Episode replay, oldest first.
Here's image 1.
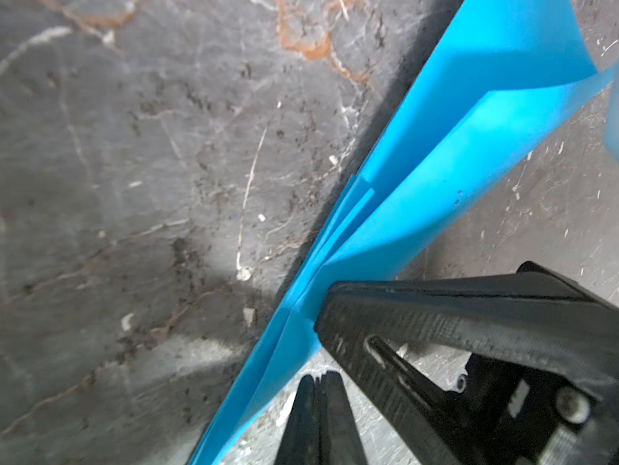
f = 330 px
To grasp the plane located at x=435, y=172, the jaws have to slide right.
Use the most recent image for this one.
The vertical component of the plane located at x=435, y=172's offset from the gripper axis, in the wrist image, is 2.1 in up.
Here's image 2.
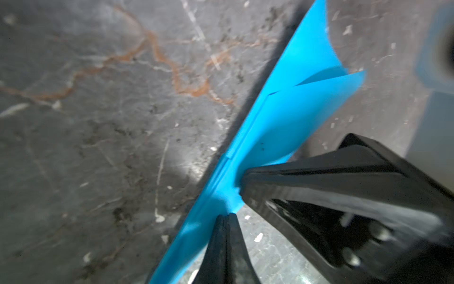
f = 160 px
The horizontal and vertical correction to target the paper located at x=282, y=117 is 1.5 in to the right and 2.0 in up.
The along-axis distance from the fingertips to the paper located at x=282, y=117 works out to 1.5 in.
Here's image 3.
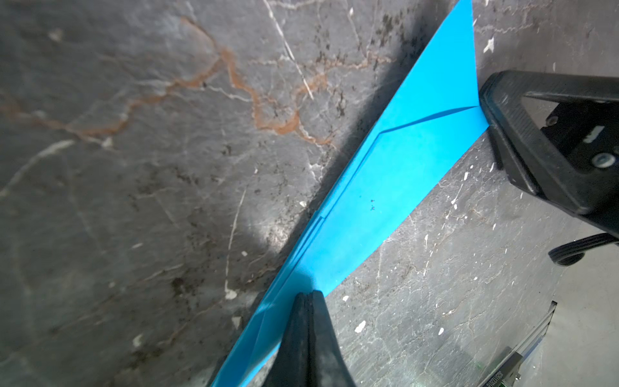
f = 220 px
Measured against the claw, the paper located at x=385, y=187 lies right.
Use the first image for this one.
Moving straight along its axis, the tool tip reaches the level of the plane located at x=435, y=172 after 1.2 in.
